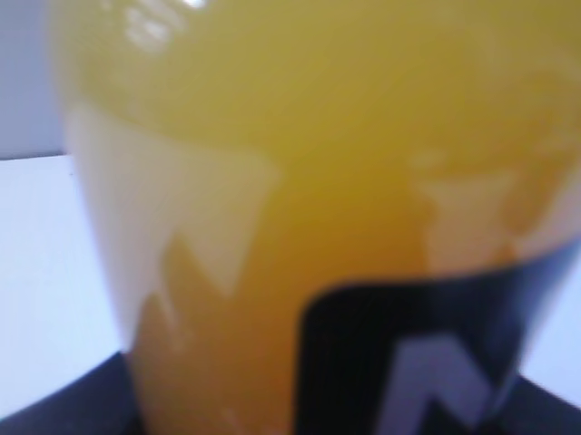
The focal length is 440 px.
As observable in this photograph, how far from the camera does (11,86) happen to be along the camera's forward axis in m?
0.221

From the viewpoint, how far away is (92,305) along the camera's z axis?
146 millimetres

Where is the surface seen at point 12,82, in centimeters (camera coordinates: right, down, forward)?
(-13.7, -6.0, 22.0)

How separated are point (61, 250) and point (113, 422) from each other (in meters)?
0.120

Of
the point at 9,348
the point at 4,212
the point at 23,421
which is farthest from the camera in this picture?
the point at 4,212

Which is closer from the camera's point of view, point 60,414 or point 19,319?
point 60,414

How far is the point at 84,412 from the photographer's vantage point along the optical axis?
6.6cm

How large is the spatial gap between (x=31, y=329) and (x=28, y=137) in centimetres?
13.3

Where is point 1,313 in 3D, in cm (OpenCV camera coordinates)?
(-9.2, 3.4, 14.1)

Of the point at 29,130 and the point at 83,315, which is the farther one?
the point at 29,130

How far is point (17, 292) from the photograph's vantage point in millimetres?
149

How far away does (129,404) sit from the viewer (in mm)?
69

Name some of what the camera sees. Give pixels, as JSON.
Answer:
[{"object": "bottle", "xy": [300, 181]}]

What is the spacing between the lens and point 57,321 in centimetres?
14.0

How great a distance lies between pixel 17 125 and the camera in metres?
0.231

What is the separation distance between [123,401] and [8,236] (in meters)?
0.133

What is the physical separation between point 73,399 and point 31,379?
6.7 cm

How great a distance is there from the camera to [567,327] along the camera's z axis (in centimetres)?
14.4
